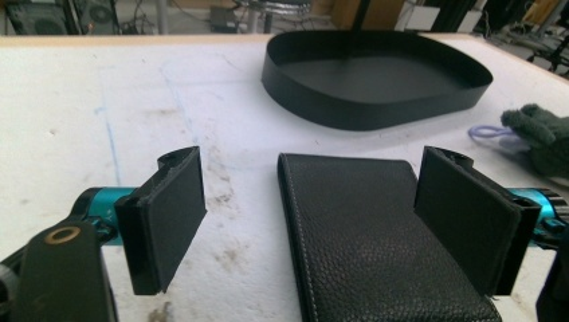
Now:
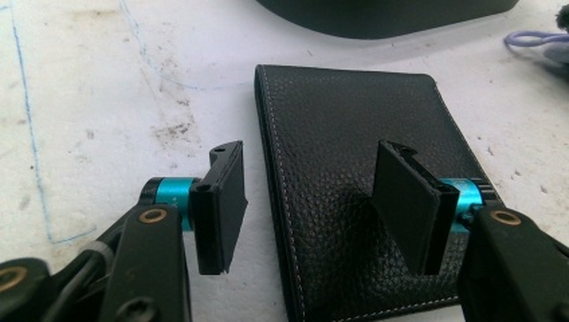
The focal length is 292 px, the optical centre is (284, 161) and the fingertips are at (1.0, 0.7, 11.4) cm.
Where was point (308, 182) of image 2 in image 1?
[319, 238]
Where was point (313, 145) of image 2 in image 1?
[322, 212]
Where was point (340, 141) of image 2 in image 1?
[341, 209]
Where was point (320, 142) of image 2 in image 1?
[327, 210]
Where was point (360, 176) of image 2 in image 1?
[356, 235]
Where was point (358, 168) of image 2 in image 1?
[355, 229]
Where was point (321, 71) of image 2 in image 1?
[326, 158]
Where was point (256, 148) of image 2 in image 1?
[279, 213]
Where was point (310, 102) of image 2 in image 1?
[319, 180]
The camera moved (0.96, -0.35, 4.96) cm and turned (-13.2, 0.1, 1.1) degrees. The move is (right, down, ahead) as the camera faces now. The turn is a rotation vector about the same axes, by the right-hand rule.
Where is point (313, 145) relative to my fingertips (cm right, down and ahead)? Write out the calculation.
In image 1: (322, 212)
Lens distortion: small
Without the rotation = (322, 212) rotated by (13.2, -0.1, -1.1) degrees = (321, 143)
Disparity in x = 321 − 313 = 8 px, too small to triangulate
Depth by eye ≈ 12.6 cm
Right of the camera = (x − centre x) × depth / focal length = (313 − 284) × 12.6 / 292 = 1.3 cm
Down from the camera = (y − centre y) × depth / focal length = (145 − 161) × 12.6 / 292 = -0.7 cm
From the fingertips = (right, down, depth) − fingertips = (1.3, -0.7, 12.6) − (1.0, 0.7, 11.4) = (0.3, -1.4, 1.2) cm
Would the fingertips close on that exact spot? no
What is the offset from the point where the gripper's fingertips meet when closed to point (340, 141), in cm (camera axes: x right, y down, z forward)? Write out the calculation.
In image 1: (341, 209)
Lens distortion: small
Without the rotation = (341, 209) rotated by (13.2, -0.1, -1.1) degrees = (340, 140)
Disparity in y = 140 − 141 = -1 px, too small to triangulate
Depth by eye ≈ 12.4 cm
Right of the camera = (x − centre x) × depth / focal length = (340 − 284) × 12.4 / 292 = 2.4 cm
Down from the camera = (y − centre y) × depth / focal length = (141 − 161) × 12.4 / 292 = -0.8 cm
From the fingertips = (right, down, depth) − fingertips = (2.4, -0.8, 12.4) − (1.0, 0.7, 11.4) = (1.4, -1.5, 1.0) cm
Would the fingertips close on that exact spot? maybe
